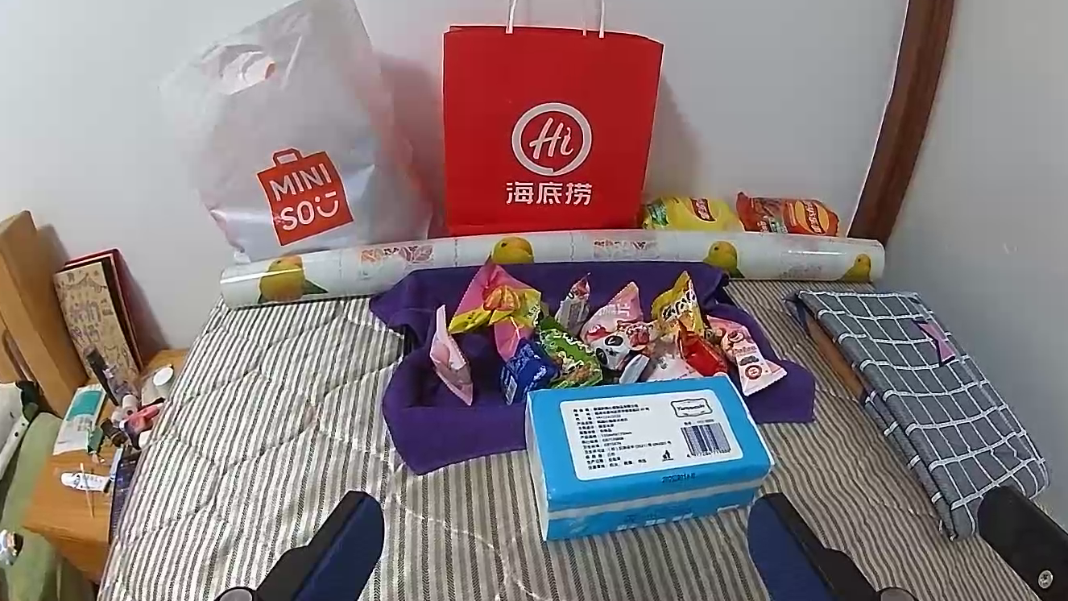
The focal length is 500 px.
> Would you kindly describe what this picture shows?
The picture shows wrapped snacks on a purple cloth and a blue package on a striped quilted surface, with a long patterned roll, a white bag and a red bag behind them, and two dark gripper jaws at the bottom.
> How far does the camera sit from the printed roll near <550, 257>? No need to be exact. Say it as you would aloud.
five hundred sixteen millimetres
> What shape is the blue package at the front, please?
The blue package is a rectangular block.
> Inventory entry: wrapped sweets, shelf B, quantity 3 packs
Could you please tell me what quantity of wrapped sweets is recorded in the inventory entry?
The recorded quantity of wrapped sweets is 3 packs.
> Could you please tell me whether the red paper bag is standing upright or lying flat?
Standing upright
